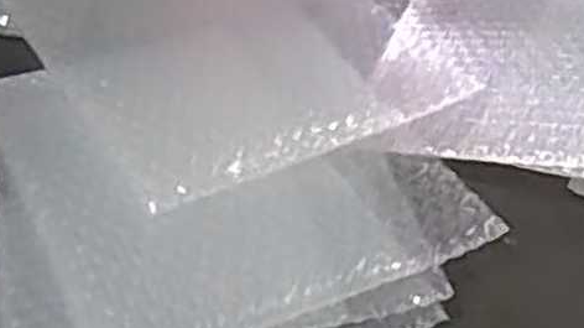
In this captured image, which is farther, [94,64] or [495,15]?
[495,15]

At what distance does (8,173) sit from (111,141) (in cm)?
6.5

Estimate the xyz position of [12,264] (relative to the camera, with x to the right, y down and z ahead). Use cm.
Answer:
(-15.1, 5.4, 52.0)

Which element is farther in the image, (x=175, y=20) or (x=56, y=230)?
(x=175, y=20)

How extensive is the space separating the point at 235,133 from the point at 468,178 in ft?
0.466

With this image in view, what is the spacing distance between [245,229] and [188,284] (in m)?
0.047

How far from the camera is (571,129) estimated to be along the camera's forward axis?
56.6cm

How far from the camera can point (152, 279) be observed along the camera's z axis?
0.486 meters

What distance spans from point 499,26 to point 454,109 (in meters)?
0.101

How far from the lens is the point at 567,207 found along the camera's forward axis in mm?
562

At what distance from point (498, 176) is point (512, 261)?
58mm

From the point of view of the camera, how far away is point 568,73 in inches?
23.62

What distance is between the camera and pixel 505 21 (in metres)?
0.664

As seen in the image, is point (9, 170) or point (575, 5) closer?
point (9, 170)

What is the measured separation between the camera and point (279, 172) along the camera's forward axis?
54.6cm

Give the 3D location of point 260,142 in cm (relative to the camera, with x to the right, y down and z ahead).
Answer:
(-1.8, -1.2, 55.4)

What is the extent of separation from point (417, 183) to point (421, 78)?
0.280 feet

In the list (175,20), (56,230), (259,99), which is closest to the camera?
(56,230)

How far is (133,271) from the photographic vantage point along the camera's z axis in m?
0.489

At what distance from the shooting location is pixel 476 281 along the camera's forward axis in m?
0.527

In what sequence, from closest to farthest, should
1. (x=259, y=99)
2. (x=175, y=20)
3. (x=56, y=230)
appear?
(x=56, y=230)
(x=259, y=99)
(x=175, y=20)

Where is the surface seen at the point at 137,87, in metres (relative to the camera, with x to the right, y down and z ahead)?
(-0.094, -0.047, 0.582)

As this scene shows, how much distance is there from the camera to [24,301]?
19.75 inches
